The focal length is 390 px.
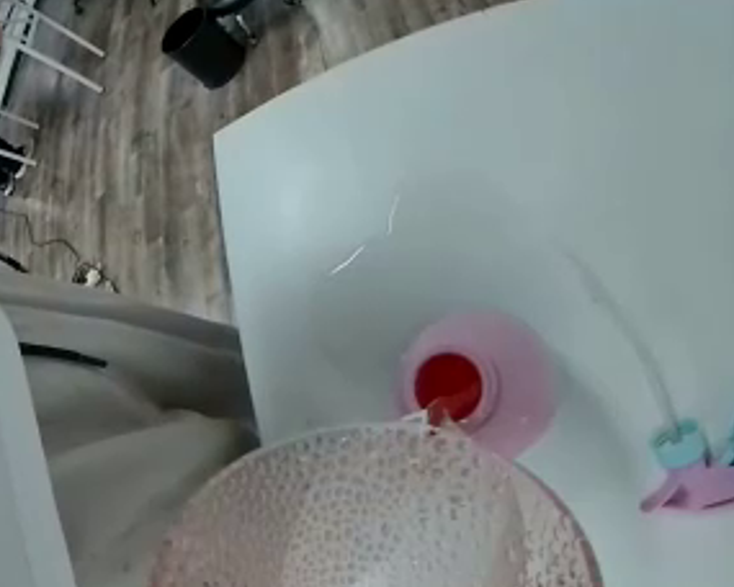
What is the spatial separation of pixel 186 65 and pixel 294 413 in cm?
176.9

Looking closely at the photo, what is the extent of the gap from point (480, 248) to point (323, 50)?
1.518 m

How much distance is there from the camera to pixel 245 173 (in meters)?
0.369

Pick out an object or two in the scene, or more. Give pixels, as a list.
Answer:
- white table [724,148]
- small pink container [472,384]

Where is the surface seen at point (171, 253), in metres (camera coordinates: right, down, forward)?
(-0.789, -0.190, 1.557)

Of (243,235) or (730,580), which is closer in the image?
(730,580)

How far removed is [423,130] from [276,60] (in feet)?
5.071

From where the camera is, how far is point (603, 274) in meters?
0.235

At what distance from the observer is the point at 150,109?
1.837 metres

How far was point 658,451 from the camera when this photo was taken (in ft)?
0.607

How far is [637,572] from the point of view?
0.582ft

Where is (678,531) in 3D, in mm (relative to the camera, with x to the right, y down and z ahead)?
(202, 138, 175)

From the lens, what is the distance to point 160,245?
159.3 cm

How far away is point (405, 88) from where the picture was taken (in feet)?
1.059

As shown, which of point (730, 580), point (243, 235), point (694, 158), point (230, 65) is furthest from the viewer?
point (230, 65)

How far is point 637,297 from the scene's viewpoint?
0.224 m

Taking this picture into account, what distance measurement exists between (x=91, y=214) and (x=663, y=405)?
93.34 inches
